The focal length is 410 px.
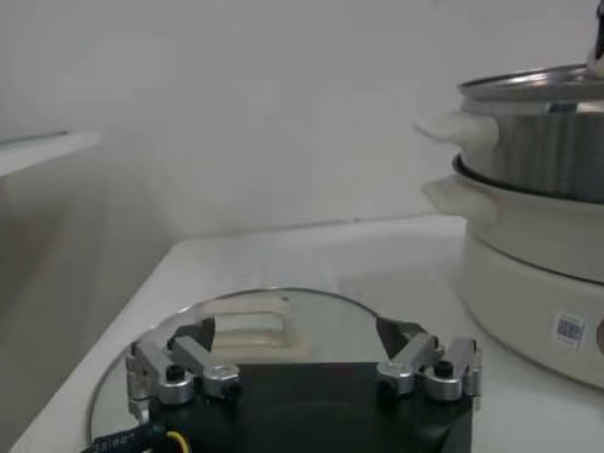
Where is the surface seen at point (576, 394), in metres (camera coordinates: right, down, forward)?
(0.199, 0.122, 0.304)

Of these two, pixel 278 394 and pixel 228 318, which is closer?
pixel 278 394

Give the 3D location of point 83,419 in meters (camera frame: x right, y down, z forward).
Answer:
(-0.184, 0.162, 0.324)

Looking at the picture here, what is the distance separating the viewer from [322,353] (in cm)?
37.5

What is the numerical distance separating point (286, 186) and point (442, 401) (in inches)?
21.85

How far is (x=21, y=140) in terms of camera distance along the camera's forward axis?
540 millimetres

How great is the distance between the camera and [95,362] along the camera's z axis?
39.4 centimetres

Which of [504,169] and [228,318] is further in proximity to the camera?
[228,318]

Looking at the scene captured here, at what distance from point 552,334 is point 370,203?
0.410 meters

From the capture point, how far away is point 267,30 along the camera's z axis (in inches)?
23.79

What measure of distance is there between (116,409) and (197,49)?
1.676 feet

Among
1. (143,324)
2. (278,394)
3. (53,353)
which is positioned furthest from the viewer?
(53,353)

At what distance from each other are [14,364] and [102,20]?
0.699 meters

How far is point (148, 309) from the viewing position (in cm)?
48.2

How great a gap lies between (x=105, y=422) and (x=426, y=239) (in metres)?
0.465

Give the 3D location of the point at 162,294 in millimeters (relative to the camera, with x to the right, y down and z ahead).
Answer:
(-182, 89, 517)

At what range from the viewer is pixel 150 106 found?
63.8cm

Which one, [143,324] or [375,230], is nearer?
[143,324]

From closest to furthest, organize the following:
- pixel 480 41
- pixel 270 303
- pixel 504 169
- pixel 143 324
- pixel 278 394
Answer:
1. pixel 278 394
2. pixel 504 169
3. pixel 270 303
4. pixel 143 324
5. pixel 480 41

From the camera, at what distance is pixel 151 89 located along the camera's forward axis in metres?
0.630

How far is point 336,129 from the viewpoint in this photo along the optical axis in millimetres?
654

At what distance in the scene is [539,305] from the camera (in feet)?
1.021

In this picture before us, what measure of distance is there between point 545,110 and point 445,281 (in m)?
0.254
